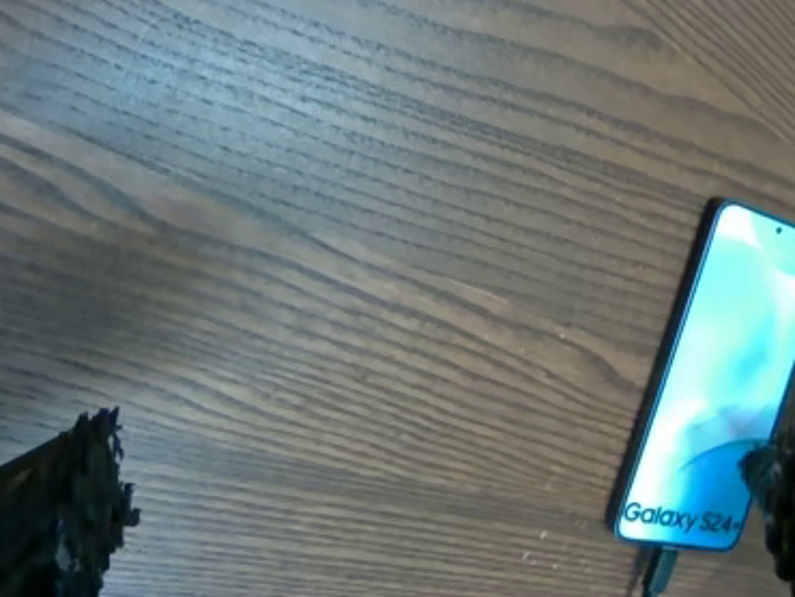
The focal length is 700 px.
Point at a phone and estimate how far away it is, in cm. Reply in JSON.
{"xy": [761, 260], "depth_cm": 31.9}
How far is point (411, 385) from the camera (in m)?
0.24
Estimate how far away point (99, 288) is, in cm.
18.5
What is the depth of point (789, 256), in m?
0.33
